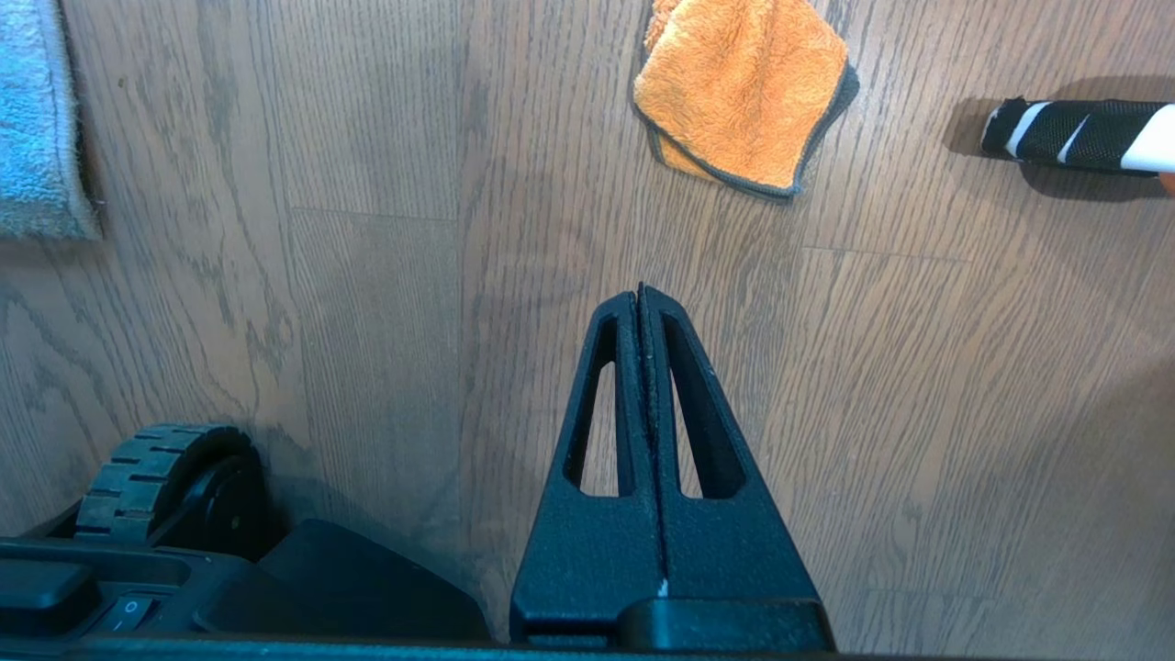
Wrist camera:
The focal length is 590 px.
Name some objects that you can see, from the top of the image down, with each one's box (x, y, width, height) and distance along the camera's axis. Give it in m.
orange cloth: [634, 0, 213, 196]; 0.365 m
black white striped handle: [981, 98, 194, 76]; 0.297 m

